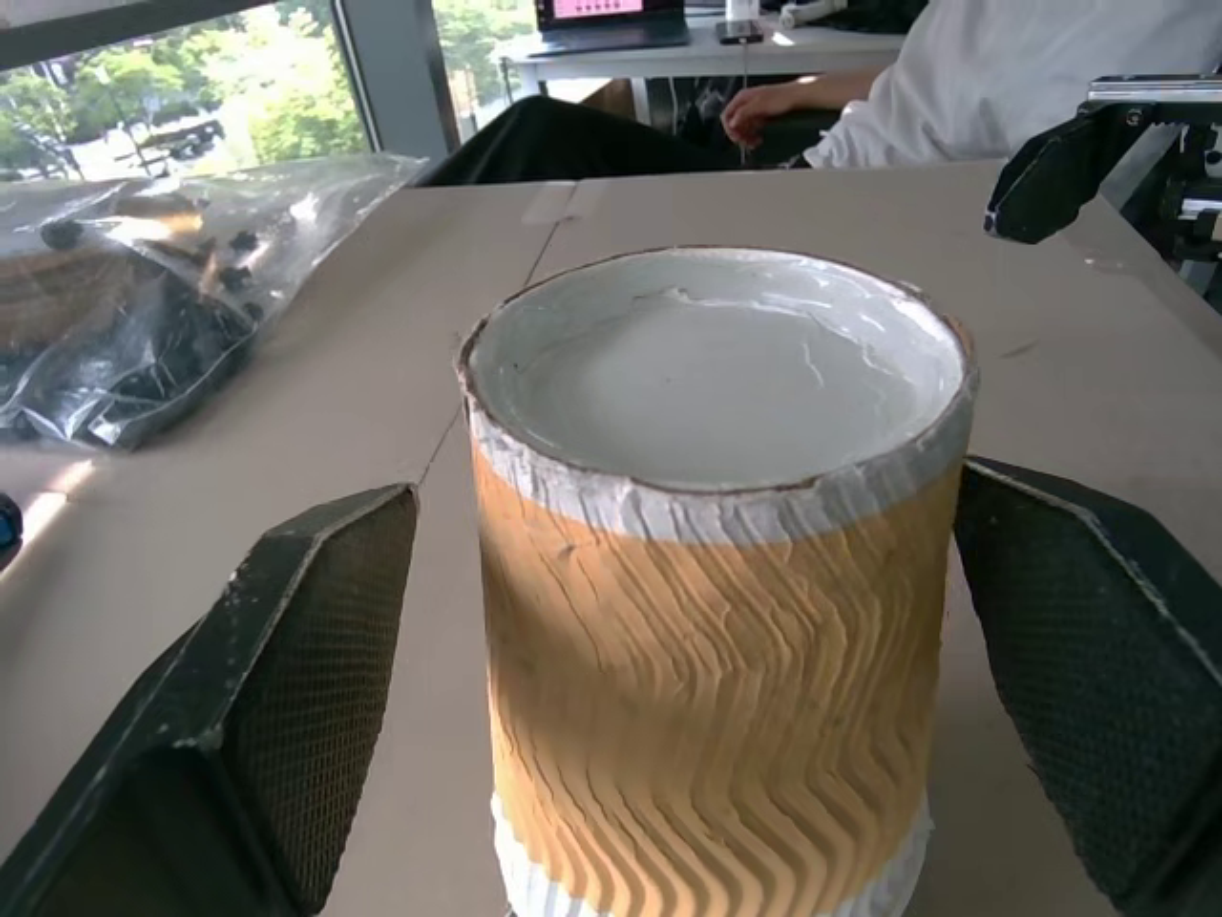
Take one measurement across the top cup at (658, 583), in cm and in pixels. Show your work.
Physical size ≈ 5.1 cm
Opposite edges: (484, 583), (944, 583)
Apparent size = 944 − 484 = 460 px
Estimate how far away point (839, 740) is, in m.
0.080
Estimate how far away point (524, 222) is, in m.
0.564
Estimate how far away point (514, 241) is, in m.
0.538
